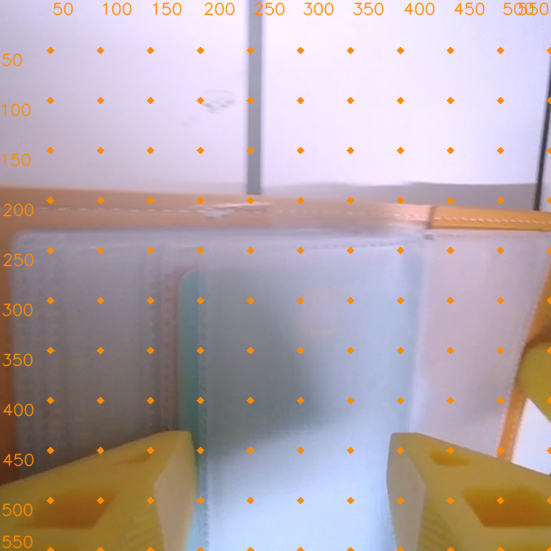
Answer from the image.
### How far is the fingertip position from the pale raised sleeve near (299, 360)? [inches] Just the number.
0.7

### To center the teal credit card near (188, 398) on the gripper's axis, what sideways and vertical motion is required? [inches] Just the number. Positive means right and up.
[-0.7, +0.4]

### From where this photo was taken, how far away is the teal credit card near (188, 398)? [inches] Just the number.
3.6

